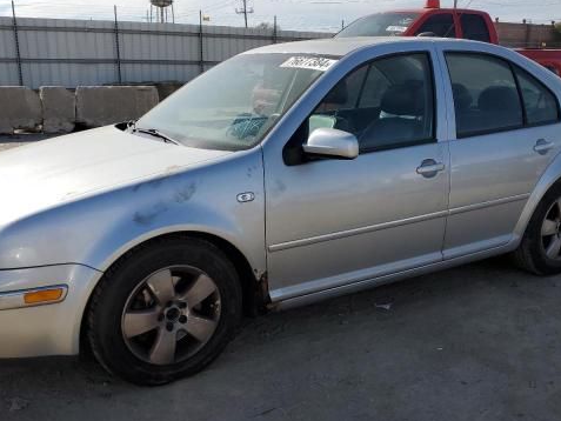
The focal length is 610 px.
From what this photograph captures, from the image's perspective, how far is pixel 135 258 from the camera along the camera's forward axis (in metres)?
2.77

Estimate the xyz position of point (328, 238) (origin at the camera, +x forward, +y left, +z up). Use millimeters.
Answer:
(3296, -260, -150)

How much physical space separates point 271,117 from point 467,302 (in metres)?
1.88

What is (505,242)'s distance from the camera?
13.7ft

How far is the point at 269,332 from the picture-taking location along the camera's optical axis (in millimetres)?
3636

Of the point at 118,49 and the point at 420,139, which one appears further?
the point at 118,49

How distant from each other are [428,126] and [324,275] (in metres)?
1.12

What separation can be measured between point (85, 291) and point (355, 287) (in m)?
1.54

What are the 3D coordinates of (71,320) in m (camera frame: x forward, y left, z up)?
(2.67, 0.93, -0.49)

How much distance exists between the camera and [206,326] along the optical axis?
3053 millimetres

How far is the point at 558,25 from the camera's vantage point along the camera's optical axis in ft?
188

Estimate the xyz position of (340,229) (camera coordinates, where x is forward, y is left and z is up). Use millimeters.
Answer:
(3320, -326, -106)

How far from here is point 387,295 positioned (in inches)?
164

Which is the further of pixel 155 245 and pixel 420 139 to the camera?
pixel 420 139

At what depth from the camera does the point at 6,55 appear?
2126 cm

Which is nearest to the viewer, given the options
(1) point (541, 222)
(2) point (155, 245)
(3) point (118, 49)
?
(2) point (155, 245)

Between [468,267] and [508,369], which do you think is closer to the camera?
[508,369]

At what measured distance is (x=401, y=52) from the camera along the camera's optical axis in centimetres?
368

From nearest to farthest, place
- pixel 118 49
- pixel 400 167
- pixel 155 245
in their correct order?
pixel 155 245
pixel 400 167
pixel 118 49

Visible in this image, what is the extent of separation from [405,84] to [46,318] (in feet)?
7.92

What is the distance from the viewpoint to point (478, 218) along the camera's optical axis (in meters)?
3.91

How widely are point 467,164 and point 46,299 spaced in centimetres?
253

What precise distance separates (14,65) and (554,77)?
2082 cm
